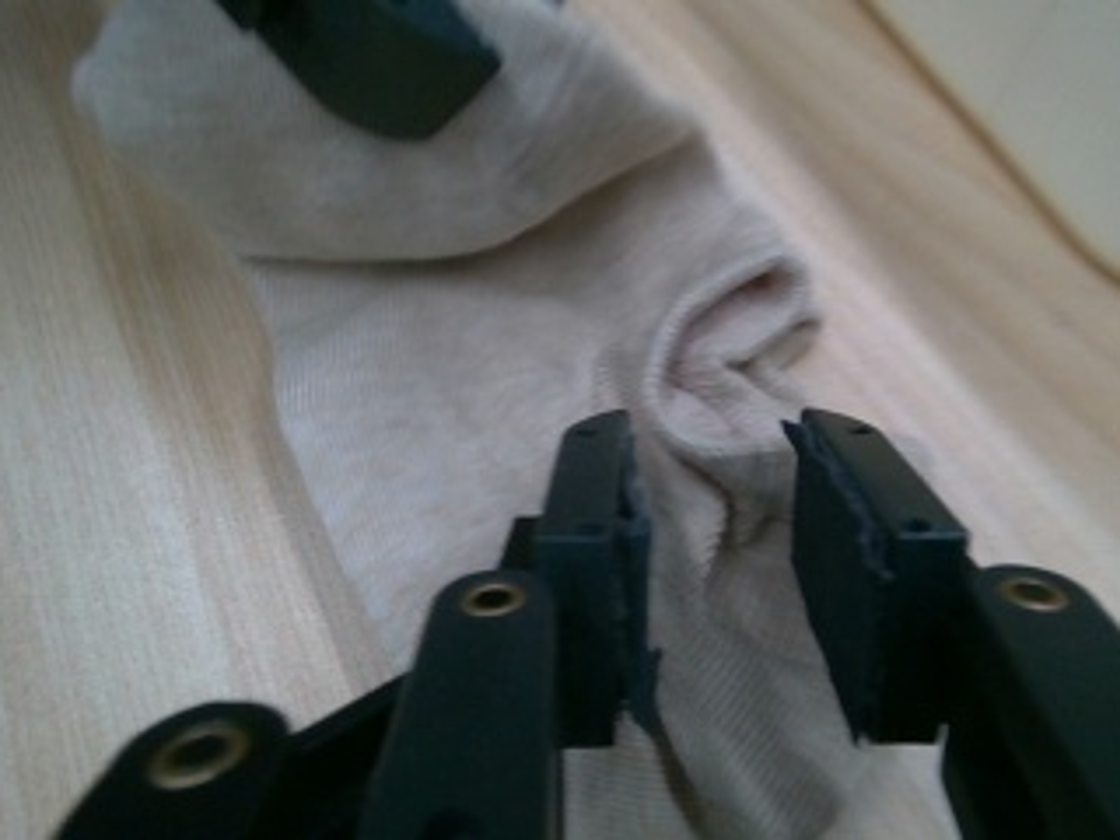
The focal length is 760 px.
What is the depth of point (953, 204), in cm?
15.5
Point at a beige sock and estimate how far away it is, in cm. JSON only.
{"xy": [519, 271], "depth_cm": 11.7}
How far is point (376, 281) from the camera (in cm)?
11.8
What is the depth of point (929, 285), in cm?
14.5
